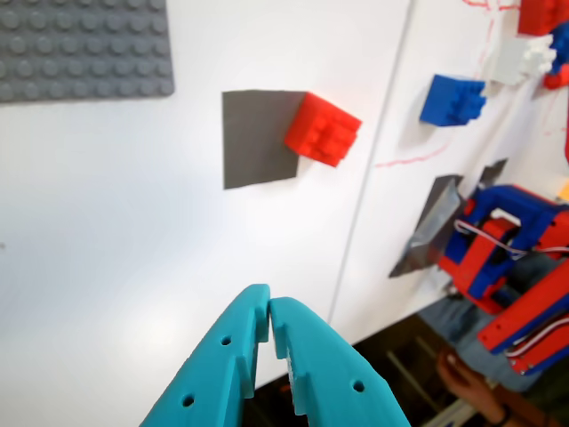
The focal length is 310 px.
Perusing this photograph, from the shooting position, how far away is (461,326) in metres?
0.560

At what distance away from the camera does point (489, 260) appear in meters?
0.299

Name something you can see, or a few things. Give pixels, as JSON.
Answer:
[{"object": "red Lego brick", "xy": [324, 129]}]

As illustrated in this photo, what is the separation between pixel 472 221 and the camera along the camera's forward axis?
31.0 centimetres

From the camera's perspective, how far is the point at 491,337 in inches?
11.70

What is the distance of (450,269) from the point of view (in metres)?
0.337

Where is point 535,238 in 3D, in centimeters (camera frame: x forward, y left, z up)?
(26.1, -21.2, -2.3)

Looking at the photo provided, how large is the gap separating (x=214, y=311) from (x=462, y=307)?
49.9cm

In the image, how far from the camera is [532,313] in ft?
0.857

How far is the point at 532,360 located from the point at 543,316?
0.045m

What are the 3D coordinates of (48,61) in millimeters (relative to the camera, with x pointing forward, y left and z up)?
(103, 78, 50)

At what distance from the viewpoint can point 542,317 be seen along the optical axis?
0.839 ft

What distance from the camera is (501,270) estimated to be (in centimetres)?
29.9
